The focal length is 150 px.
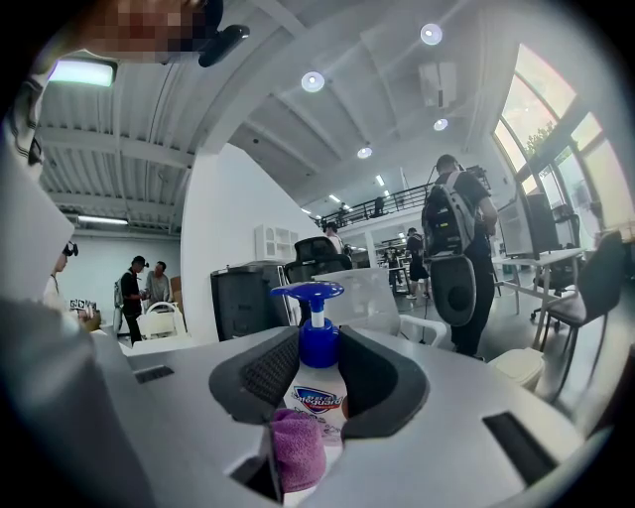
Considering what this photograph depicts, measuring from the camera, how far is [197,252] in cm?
114.2

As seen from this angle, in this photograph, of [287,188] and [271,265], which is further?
[287,188]

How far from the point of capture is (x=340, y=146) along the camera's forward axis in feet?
17.43

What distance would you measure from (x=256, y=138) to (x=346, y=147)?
351.9 centimetres

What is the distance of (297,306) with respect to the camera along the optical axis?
149.2 centimetres

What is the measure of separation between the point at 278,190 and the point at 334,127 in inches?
139.89

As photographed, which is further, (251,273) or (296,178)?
(296,178)

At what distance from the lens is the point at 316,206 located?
7353 mm

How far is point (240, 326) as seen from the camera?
3.456 feet

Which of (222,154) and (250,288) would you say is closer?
(250,288)

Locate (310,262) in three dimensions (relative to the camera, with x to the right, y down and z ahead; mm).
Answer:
(-56, 60, 1008)

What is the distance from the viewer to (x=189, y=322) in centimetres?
96.8

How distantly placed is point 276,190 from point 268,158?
2.98 meters

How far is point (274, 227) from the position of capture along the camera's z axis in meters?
2.80

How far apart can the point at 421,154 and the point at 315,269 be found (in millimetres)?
6415

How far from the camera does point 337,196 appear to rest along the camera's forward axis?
22.579 ft

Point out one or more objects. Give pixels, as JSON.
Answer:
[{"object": "soap dispenser", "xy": [319, 389]}]

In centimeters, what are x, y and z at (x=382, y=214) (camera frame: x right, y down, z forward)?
(253.1, -153.2, 556.8)
